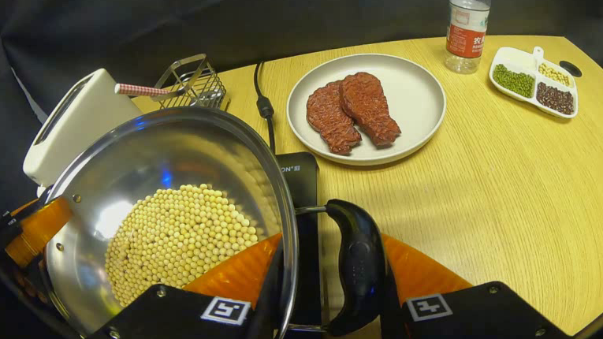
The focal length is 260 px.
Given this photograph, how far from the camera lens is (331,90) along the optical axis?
0.351 m

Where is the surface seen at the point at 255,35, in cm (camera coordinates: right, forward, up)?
(-9.6, 42.1, 29.0)

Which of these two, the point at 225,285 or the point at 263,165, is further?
the point at 263,165

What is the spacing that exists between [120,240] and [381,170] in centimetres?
29.9

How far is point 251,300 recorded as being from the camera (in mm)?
82

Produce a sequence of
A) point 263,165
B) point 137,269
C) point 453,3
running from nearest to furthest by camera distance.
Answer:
point 263,165 < point 137,269 < point 453,3

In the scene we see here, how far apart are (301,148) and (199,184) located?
154 mm

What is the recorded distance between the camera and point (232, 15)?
37.4 centimetres

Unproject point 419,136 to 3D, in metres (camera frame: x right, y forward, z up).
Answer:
(0.147, 0.287, 0.043)

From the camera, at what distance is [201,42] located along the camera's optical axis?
420 millimetres

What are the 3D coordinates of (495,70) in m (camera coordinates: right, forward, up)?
(0.316, 0.289, 0.170)

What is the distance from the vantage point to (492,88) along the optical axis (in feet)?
0.958

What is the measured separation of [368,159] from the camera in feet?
0.856

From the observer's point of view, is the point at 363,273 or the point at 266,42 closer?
the point at 363,273

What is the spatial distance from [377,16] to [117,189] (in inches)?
20.36

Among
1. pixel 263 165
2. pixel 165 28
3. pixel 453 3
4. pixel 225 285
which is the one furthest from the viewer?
pixel 165 28

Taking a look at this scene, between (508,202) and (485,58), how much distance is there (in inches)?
12.56

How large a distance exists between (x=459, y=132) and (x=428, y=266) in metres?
0.256

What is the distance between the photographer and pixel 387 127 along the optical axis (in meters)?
0.297

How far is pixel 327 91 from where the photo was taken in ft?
1.148

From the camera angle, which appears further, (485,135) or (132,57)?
(132,57)

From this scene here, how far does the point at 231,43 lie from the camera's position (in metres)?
0.432

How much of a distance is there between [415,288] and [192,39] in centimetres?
54.3
